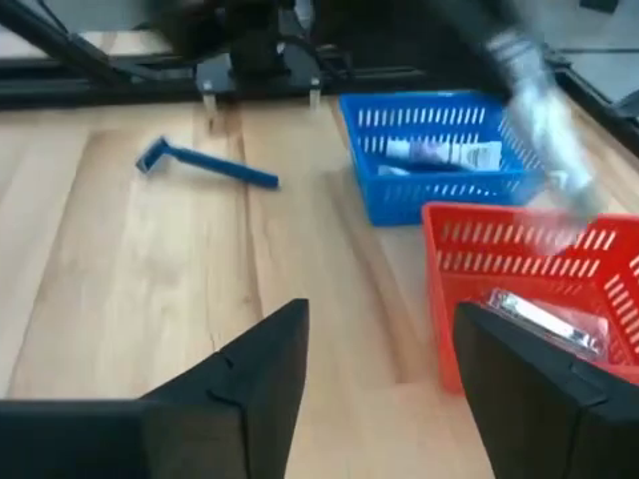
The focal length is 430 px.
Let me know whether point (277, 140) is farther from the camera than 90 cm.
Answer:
no
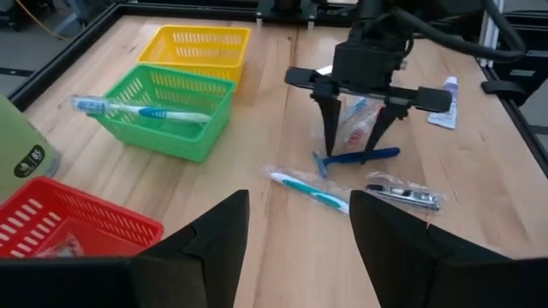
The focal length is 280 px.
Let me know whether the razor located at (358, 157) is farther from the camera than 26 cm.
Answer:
yes
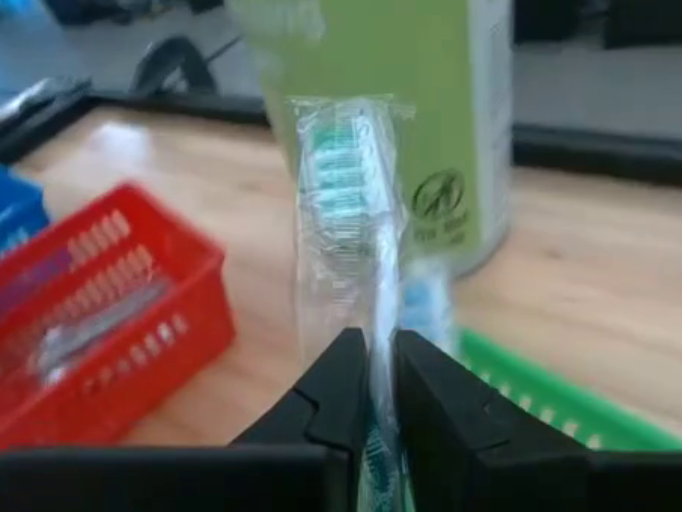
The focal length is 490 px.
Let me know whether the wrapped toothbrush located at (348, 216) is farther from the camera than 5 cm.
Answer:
yes
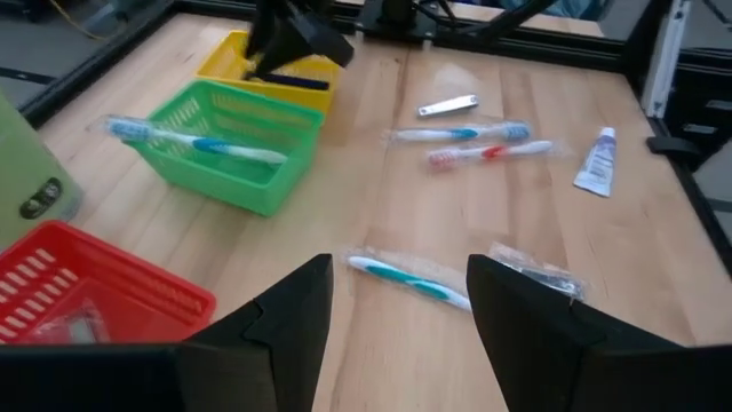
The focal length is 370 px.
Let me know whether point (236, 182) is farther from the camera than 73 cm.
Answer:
no
